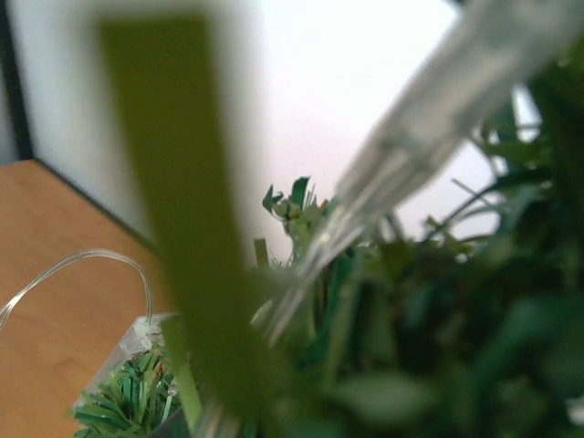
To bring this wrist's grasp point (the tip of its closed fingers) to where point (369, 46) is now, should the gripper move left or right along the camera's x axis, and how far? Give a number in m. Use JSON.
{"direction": "right", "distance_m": 0.068}

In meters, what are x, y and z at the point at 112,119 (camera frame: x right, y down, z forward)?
(-0.286, -0.157, 0.566)

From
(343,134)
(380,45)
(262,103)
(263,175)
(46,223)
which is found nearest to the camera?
(380,45)

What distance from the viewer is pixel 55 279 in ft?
1.649

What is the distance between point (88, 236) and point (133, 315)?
0.578 ft

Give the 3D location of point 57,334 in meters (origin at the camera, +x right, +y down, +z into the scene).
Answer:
(-0.294, 0.147, 0.444)

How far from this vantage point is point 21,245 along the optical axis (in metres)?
0.529

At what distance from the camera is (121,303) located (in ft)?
1.651

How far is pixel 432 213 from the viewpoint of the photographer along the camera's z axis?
34.9 cm

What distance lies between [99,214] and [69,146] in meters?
0.159

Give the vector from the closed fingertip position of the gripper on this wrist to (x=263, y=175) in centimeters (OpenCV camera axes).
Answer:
(-3.7, -8.4, 35.0)

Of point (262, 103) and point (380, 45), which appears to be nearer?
point (380, 45)

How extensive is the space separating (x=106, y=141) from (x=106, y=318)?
29.7 centimetres

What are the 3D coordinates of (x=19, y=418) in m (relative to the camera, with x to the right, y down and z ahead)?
(-0.282, 0.209, 0.368)

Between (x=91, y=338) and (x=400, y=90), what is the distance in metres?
0.464

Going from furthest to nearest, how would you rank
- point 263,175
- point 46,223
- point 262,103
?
point 46,223
point 263,175
point 262,103

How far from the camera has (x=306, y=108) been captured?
1.243 feet

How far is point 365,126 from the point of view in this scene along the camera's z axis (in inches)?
13.87

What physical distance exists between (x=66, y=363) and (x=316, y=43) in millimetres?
457

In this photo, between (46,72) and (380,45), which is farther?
(46,72)

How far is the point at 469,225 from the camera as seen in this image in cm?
32.3

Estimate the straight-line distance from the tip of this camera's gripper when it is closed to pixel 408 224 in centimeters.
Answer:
29.9

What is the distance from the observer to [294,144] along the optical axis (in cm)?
40.5

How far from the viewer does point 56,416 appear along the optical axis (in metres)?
0.377

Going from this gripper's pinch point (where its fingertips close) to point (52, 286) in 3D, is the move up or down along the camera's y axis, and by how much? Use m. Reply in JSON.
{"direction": "down", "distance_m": 0.064}

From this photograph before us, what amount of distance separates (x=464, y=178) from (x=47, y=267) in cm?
55.6

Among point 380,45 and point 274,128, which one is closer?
point 380,45
